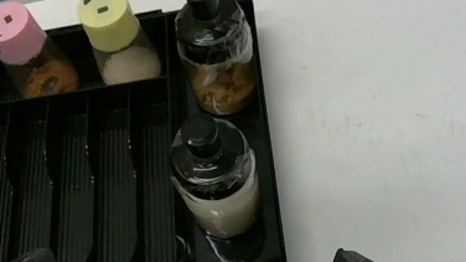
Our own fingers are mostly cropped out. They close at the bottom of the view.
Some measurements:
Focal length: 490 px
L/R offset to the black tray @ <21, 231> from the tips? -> left by 16.4 centimeters
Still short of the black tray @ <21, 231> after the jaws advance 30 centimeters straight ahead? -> no
